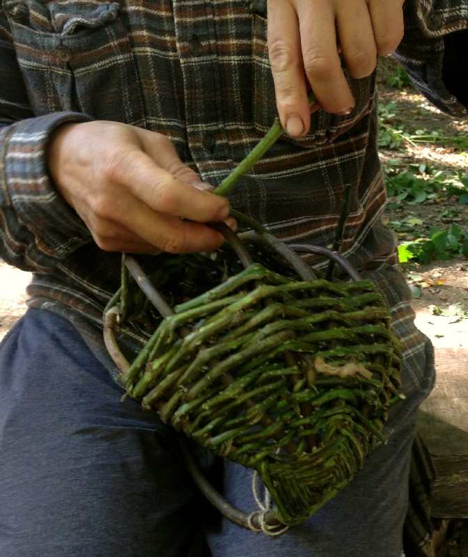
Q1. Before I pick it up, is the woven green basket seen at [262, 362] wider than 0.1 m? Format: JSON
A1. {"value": true}

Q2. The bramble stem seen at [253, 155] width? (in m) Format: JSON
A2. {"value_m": 0.008}

